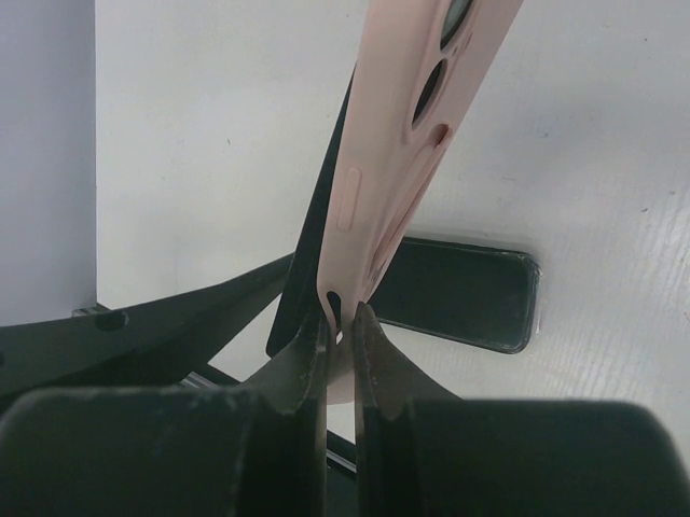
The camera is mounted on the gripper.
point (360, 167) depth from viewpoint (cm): 11
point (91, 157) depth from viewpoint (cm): 69
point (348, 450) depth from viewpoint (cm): 42
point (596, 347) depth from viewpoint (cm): 28
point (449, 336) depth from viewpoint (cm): 33
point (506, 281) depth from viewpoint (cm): 30
